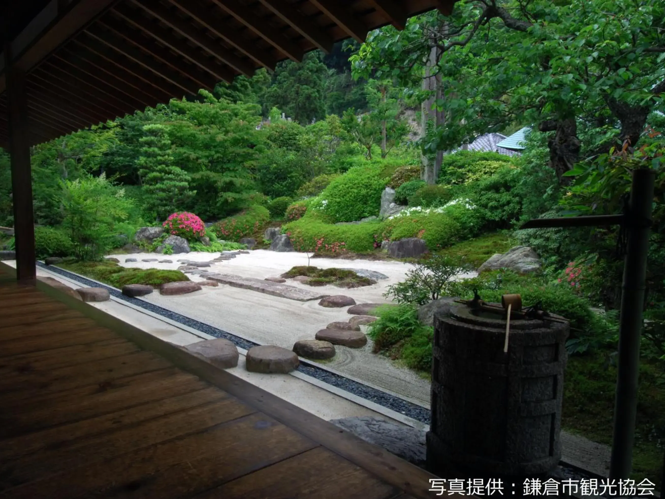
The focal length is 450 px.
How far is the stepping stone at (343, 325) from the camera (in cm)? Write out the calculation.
Endpoints: (326, 325), (360, 327)
Physical span: about 37.6 cm
Span in pixels = sqrt((360 - 326)^2 + (327 - 325)^2) = 34 px
Depth = focal length * physical span / span in pixels = 450 * 37.6 / 34 = 497.6 cm
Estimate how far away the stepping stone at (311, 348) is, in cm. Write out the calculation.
Endpoints: (292, 349), (335, 350)
Physical span: about 40.3 cm
Span in pixels = sqrt((335 - 292)^2 + (350 - 349)^2) = 43 px
Depth = focal length * physical span / span in pixels = 450 * 40.3 / 43 = 421.7 cm
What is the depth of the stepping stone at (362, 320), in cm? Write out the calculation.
Endpoints: (349, 319), (375, 320)
Physical span: about 31.6 cm
Span in pixels = sqrt((375 - 349)^2 + (320 - 319)^2) = 26 px
Depth = focal length * physical span / span in pixels = 450 * 31.6 / 26 = 546.9 cm
